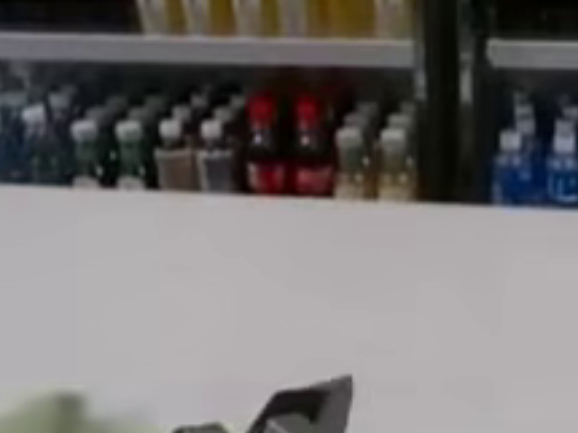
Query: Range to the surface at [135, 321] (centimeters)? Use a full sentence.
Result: The distance from the camera to the surface at [135, 321] is 53.8 centimeters.
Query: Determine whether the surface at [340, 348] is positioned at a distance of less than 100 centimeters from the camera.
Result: yes
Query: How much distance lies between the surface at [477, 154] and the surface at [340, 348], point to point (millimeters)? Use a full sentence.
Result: The Euclidean distance from the surface at [477, 154] to the surface at [340, 348] measures 873 millimeters.
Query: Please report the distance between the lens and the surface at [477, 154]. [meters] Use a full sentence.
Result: The distance between the lens and the surface at [477, 154] is 1.308 meters.
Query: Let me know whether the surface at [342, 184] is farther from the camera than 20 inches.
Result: yes
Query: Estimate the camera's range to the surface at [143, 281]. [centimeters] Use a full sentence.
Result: The surface at [143, 281] lies at roughly 57.7 centimeters from the camera.
